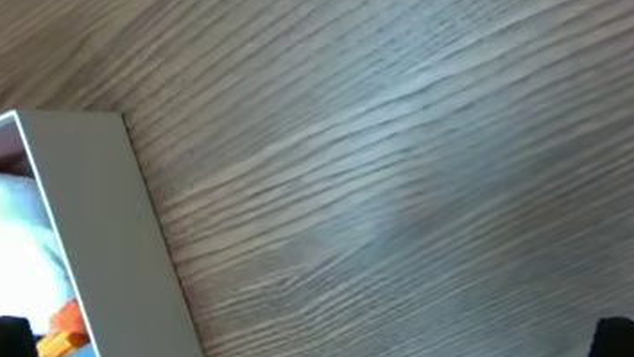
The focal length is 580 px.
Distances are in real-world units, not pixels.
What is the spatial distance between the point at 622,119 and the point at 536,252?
0.080m

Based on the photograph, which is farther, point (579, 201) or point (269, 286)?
point (269, 286)

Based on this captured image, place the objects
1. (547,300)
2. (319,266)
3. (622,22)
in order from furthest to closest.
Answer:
(319,266) > (547,300) > (622,22)

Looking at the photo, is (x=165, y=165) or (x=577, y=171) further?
(x=165, y=165)

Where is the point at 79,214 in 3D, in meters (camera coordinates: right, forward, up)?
(-0.120, 0.292, -0.018)

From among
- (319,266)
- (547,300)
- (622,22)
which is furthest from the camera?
(319,266)

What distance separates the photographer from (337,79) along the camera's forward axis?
328mm

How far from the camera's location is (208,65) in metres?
0.346

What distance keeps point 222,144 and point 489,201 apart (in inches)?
6.14

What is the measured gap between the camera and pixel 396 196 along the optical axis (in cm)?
32.5

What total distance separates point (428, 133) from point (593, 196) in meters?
0.089

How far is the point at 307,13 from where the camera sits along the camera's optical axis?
0.328m

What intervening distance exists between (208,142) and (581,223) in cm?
21.2

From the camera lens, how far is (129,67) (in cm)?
35.9

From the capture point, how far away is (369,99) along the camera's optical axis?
12.76 inches

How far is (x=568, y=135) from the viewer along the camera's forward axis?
30.1cm

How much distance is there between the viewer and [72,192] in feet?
0.953

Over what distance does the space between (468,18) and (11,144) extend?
0.272m

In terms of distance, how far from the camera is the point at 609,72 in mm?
294

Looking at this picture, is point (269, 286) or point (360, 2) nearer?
point (360, 2)

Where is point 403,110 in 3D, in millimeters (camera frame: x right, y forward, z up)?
(48, 320, 38)

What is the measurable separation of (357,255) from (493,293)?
7.6 centimetres

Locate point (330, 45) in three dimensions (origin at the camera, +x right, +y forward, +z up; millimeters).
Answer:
(8, 327, 76)
